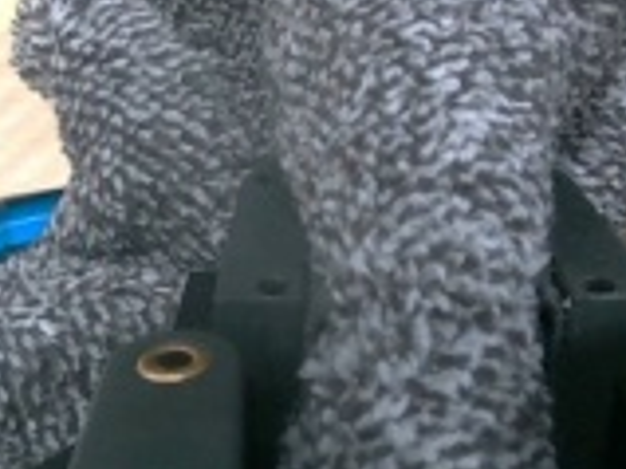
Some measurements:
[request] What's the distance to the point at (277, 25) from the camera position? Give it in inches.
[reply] That's 3.7 in.
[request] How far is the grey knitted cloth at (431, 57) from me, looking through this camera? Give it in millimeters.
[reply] About 81 mm from the camera.
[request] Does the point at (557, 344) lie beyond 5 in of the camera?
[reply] no
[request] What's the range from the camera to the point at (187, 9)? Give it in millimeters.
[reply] 118 mm or so.
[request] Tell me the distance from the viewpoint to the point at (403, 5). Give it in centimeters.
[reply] About 8.4 cm from the camera.
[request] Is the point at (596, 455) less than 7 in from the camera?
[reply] yes
